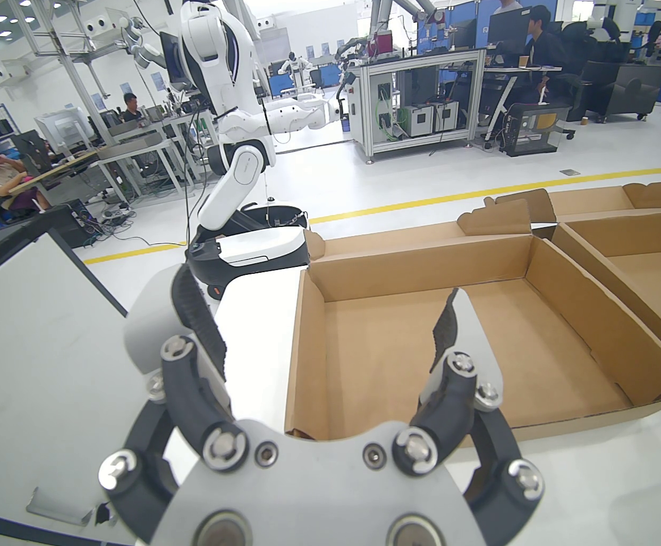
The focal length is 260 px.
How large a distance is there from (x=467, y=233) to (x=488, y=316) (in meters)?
0.263

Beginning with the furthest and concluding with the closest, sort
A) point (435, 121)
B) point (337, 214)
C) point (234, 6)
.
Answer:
point (234, 6), point (435, 121), point (337, 214)

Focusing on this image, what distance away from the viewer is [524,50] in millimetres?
2409

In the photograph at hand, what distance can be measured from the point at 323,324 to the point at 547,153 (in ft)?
10.991

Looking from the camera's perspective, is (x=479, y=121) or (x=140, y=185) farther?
(x=140, y=185)

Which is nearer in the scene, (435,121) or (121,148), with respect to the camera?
(435,121)

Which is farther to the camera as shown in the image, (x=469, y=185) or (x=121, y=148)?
(x=121, y=148)

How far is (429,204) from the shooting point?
6.781ft

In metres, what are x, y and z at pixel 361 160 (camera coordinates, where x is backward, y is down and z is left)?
(-3.075, -1.351, -0.368)

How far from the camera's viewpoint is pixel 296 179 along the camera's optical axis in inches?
115.64

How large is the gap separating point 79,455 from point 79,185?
13.566 ft

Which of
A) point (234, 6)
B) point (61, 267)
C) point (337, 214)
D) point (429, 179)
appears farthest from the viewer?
point (234, 6)

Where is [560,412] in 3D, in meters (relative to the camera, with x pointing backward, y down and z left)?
(-0.224, 0.129, -0.214)

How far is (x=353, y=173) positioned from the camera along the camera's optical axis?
2.815 m

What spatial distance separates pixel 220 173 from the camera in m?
1.259

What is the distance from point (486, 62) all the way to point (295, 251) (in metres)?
3.021

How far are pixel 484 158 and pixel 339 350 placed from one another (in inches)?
121.20

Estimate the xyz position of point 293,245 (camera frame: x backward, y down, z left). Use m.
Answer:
(-1.333, -0.142, 0.194)

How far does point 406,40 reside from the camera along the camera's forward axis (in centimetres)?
315.1

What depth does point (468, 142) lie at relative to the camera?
9.872 ft

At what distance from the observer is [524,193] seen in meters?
0.381

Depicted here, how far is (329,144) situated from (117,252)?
10.037 feet

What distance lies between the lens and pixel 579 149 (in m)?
2.520
